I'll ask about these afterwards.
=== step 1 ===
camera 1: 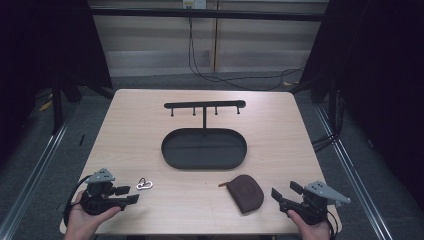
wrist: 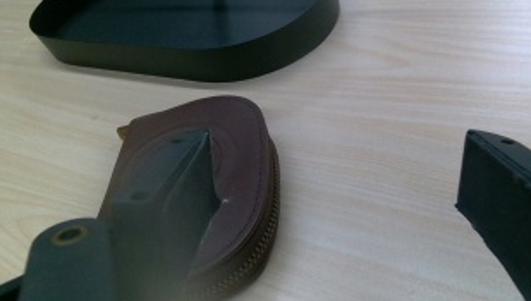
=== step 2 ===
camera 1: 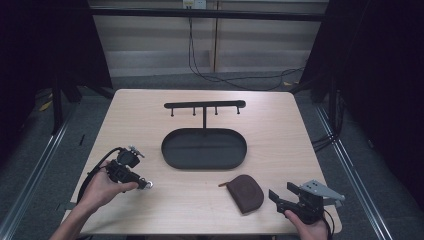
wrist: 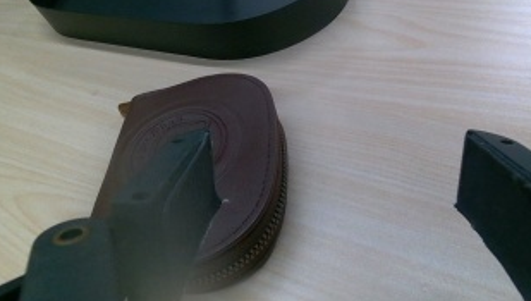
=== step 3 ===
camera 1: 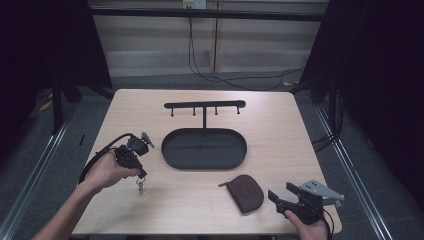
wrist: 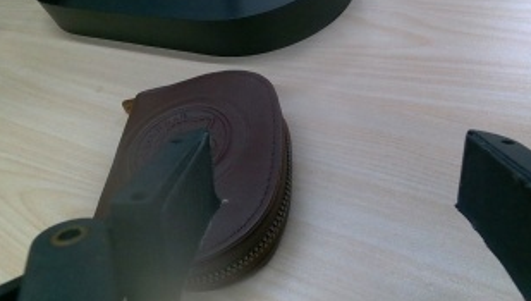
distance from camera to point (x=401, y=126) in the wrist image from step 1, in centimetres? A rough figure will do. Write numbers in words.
Twenty centimetres

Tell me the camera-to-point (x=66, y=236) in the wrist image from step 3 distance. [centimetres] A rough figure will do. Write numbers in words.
Seven centimetres

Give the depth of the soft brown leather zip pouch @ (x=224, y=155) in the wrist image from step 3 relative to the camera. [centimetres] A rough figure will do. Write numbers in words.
Seventeen centimetres

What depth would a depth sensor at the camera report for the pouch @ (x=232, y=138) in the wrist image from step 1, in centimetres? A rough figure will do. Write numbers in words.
Nineteen centimetres

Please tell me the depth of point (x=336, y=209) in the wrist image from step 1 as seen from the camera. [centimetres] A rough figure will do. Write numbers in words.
Eighteen centimetres

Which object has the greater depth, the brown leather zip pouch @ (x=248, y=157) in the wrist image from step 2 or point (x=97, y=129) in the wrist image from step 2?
Point (x=97, y=129) in the wrist image from step 2

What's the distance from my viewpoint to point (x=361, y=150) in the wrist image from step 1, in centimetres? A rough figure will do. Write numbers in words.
Twenty centimetres

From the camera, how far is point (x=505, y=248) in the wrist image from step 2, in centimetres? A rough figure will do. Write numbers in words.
Eight centimetres

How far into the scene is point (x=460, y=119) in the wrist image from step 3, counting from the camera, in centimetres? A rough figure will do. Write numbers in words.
Eighteen centimetres

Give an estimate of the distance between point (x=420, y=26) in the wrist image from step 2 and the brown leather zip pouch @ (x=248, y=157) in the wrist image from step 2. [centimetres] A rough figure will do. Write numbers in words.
Fifteen centimetres

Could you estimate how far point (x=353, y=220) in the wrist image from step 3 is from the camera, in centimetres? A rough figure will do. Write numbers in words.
Sixteen centimetres

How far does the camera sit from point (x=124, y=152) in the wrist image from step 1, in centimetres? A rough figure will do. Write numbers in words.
Twenty-one centimetres

